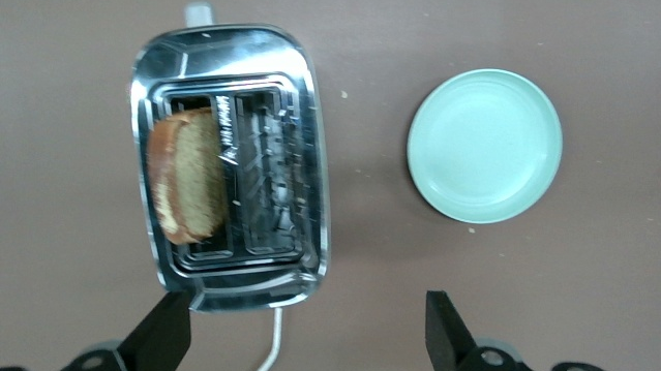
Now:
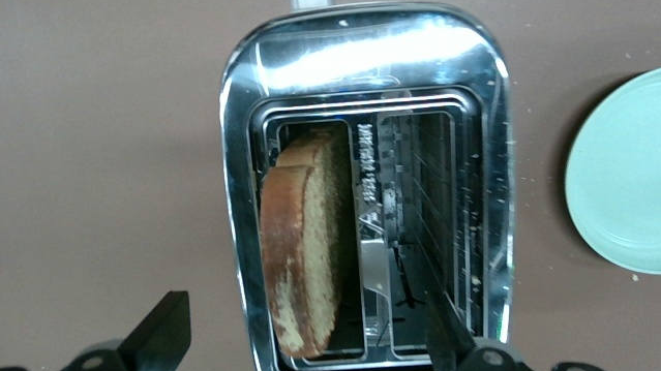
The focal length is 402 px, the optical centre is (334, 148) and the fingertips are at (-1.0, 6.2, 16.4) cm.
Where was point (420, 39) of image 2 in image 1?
[252, 46]
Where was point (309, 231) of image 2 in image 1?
[181, 158]
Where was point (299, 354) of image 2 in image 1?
[177, 239]
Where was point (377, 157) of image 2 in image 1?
[231, 118]
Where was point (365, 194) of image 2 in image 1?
[223, 140]
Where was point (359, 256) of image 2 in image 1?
[224, 184]
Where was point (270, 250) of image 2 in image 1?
[151, 164]
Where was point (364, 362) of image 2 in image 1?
[231, 257]
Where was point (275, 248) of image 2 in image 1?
[154, 162]
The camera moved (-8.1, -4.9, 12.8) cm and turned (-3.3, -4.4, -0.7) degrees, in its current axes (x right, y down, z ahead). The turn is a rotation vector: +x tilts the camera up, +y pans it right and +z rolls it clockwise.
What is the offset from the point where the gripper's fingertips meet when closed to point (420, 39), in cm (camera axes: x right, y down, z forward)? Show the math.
In image 1: (252, 46)
Lens distortion: small
With the camera's turn undone = (252, 46) rotated by (3.3, 4.4, 0.7) degrees = (284, 22)
Disparity in x = 284 - 420 = -136 px
Pixels from centre = 284 - 334 = -50 px
Depth = (focal length * move right - pixels from centre * move ahead) / disparity = (402 * (-8.1) - (-50) * 12.8) / (-136) = (-3256.2 - (-640)) / (-136) = -2616.2 / (-136) = 19.2 cm
Right of the camera = (x - centre x) * depth / focal length = (420 - 334) * 19.2 / 402 = 4.1 cm
Down from the camera = (y - centre y) * depth / focal length = (39 - 148) * 19.2 / 402 = -5.2 cm
From the fingertips = (right, down, depth) - fingertips = (4.1, -5.2, 19.2) - (-1.0, 6.2, 16.4) = (5.1, -11.4, 2.8) cm
Between the fingers? no
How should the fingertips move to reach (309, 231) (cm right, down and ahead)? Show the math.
In image 1: (181, 158)
Lens distortion: small
With the camera's turn undone = (181, 158) rotated by (3.3, 4.4, 0.7) degrees = (215, 133)
Disparity in y = 133 - 231 = -98 px
Pixels from centre = 133 - 148 = -15 px
Depth = (focal length * move down - pixels from centre * move ahead) / disparity = (402 * (-4.9) - (-15) * 12.8) / (-98) = (-1969.8 - (-192)) / (-98) = -1777.8 / (-98) = 18.1 cm
Right of the camera = (x - centre x) * depth / focal length = (309 - 334) * 18.1 / 402 = -1.1 cm
Down from the camera = (y - centre y) * depth / focal length = (231 - 148) * 18.1 / 402 = 3.7 cm
From the fingertips = (right, down, depth) - fingertips = (-1.1, 3.7, 18.1) - (-1.0, 6.2, 16.4) = (-0.1, -2.5, 1.7) cm
Between the fingers? no
